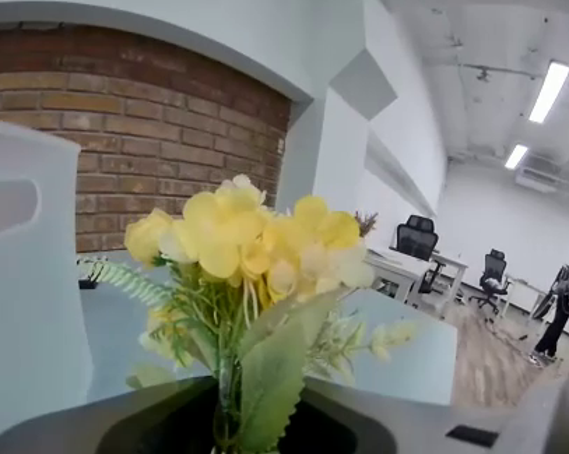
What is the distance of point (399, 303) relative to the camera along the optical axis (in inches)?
22.02

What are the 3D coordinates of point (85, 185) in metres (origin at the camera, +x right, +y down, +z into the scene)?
(-0.518, -0.146, 0.421)

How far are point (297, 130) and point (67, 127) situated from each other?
814 millimetres

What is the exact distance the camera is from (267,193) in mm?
931

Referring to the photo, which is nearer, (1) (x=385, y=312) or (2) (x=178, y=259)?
(2) (x=178, y=259)

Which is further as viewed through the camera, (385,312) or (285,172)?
(285,172)

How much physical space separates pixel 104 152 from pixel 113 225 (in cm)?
21.2

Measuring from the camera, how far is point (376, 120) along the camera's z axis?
1276mm

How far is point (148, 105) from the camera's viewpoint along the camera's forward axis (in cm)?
52.0

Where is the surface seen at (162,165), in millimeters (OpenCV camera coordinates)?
(-360, -206, 583)

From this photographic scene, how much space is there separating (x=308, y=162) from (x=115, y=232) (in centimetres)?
74.2

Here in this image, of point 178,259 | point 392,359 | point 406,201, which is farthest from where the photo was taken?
point 406,201

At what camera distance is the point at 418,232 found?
231.1 cm

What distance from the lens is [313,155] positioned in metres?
0.86

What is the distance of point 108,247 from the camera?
48.3 centimetres

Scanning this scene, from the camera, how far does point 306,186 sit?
34.54 inches

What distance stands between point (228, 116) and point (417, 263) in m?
1.34
